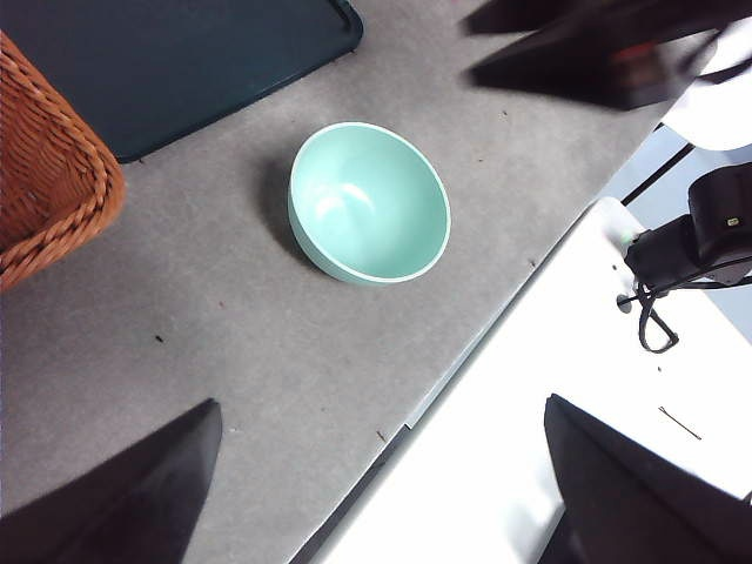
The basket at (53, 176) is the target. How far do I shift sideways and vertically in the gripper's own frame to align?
Move the gripper 18.7cm to the left and 2.1cm up.
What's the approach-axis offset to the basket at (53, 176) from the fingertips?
Close to 19.7cm.
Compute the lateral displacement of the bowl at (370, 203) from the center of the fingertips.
My estimate is 1.2cm to the left.
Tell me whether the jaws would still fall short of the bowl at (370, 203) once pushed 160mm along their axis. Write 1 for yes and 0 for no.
1
